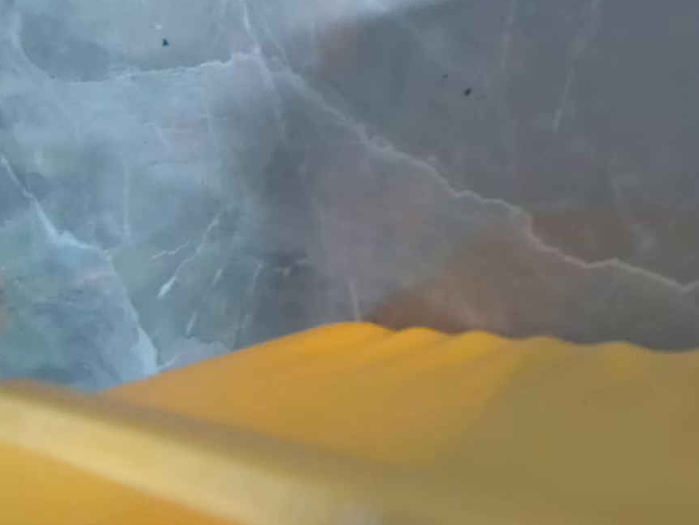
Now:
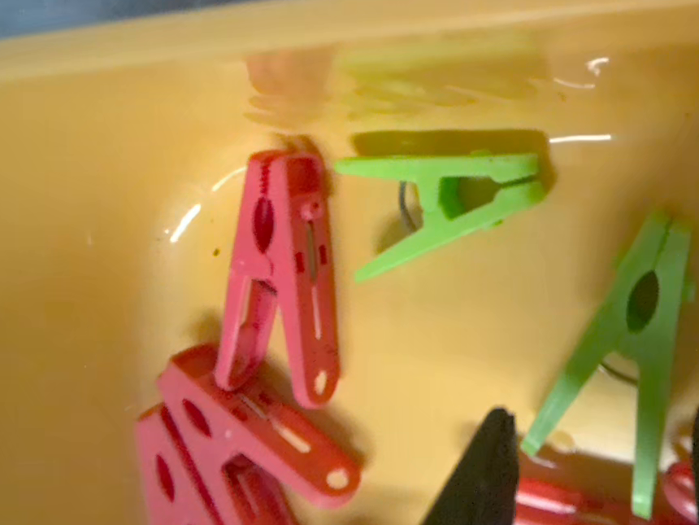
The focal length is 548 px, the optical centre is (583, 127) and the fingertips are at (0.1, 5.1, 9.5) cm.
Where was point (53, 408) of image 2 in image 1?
out of view
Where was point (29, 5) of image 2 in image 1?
[164, 161]
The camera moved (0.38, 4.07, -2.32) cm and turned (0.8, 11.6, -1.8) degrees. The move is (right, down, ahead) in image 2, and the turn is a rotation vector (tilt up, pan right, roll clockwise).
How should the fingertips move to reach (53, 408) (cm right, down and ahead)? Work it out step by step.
Match in image 1: out of view, so can't triangulate
Depth by eye ≈ 12.0 cm
Right of the camera ≈ -11.7 cm
Down from the camera ≈ 5.8 cm
From the fingertips = (right, down, depth) - fingertips = (-11.7, 5.8, 12.0) - (0.1, 5.1, 9.5) = (-11.8, 0.7, 2.5) cm
Between the fingers? no
